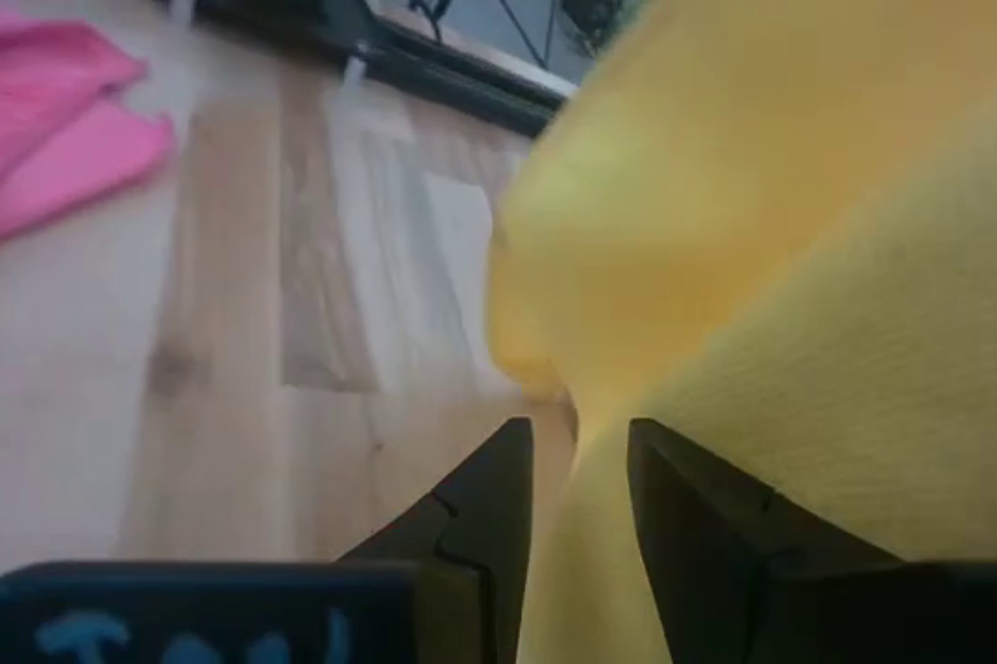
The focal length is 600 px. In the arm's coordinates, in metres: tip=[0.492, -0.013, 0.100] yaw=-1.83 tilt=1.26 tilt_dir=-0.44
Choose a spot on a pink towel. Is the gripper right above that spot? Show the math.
Pink towel: at (37, 145)
Where the gripper would land: (362, 655)
Gap right in the image ≈ -0.169 m
Gap up in the image ≈ 0.155 m
Image right, in the arm's axes = (cos(yaw), sin(yaw)) = (cos(-1.83), sin(-1.83)) = (-0.256, -0.967)
Image up, in the arm's axes = (-sin(yaw), cos(yaw)) = (0.967, -0.256)
Move = gap right × image right + gap up × image up = -0.169 × (-0.256, -0.967) + 0.155 × (0.967, -0.256) = (0.193, 0.124) m
Goal = tip + move = (0.492, -0.013) + (0.193, 0.124) = (0.685, 0.111) m
Length of the move = √(0.193² + 0.124²) = 0.229 m
Lined up (within 0.02 m)? 0.229 ≥ 0.02, so no
